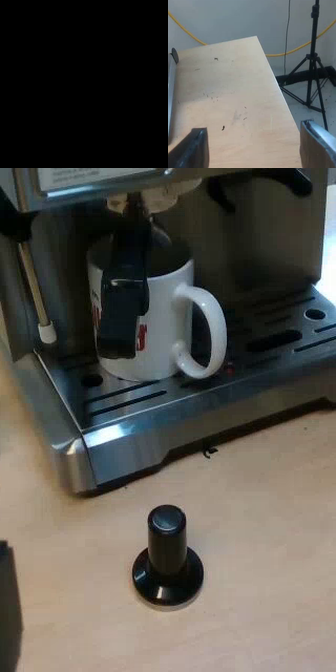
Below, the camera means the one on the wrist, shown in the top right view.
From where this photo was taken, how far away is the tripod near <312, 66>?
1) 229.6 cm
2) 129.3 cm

2

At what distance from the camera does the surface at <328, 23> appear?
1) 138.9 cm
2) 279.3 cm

1

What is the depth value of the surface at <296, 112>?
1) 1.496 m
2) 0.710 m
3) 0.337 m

1

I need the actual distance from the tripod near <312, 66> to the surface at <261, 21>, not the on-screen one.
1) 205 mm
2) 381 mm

2

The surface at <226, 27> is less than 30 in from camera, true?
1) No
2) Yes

1

